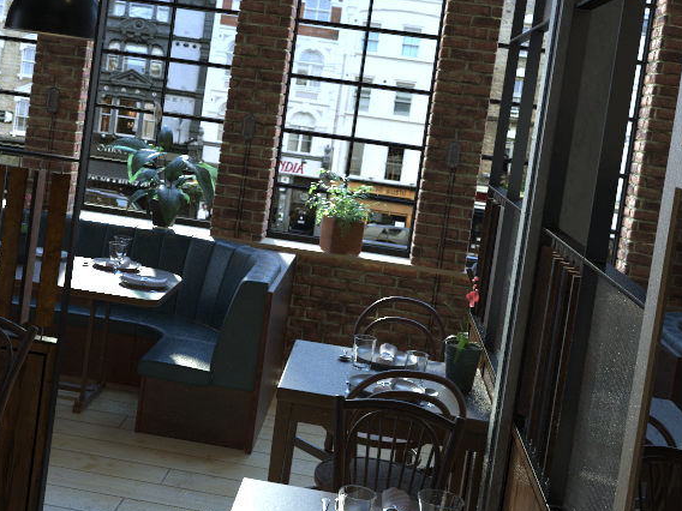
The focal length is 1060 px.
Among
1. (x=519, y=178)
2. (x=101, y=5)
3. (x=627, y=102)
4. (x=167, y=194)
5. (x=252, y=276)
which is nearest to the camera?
(x=627, y=102)

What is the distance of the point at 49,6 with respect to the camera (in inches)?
197

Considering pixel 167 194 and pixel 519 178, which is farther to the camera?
pixel 167 194

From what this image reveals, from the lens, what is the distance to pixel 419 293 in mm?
6347

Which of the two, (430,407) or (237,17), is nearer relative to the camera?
(430,407)

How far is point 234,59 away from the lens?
6203 mm

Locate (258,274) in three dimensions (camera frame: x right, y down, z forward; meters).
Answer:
(-0.41, 0.09, 5.23)

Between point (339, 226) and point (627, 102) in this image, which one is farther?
point (339, 226)

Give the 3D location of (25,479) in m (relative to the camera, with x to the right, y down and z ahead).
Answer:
(-1.02, 0.72, 3.45)

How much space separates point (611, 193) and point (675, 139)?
0.66 m

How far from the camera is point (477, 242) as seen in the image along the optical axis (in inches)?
259

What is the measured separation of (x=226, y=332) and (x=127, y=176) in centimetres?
195

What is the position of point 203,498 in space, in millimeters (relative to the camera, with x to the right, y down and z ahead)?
(-575, 1010, 4505)

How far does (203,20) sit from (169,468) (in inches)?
116

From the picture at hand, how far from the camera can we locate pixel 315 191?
6.55 m

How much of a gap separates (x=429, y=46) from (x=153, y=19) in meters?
1.73

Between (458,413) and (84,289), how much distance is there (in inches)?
84.6

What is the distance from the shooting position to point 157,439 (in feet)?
16.8

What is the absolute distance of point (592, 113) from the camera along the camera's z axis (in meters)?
3.20

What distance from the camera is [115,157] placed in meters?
6.61

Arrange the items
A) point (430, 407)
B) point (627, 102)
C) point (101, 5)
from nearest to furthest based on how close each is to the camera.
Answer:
point (627, 102), point (101, 5), point (430, 407)

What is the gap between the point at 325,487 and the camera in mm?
3605

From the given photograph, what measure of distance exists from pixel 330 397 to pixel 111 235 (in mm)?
2927
